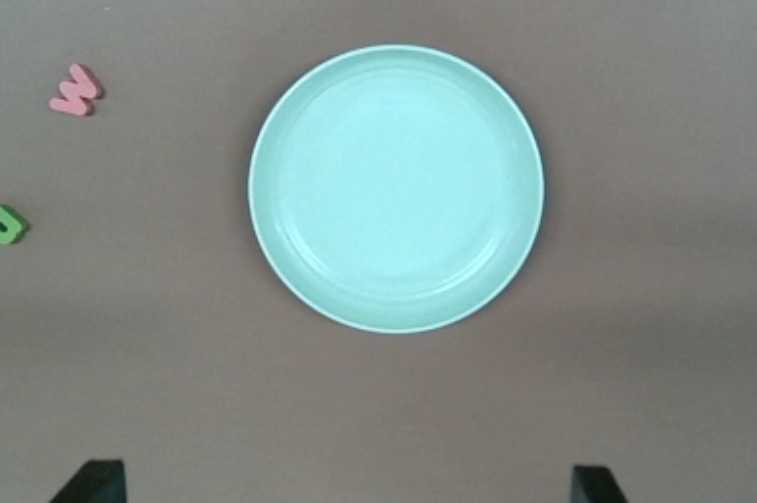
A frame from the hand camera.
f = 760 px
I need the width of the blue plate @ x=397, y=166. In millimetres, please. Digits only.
198
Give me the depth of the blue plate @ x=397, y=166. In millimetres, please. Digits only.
523
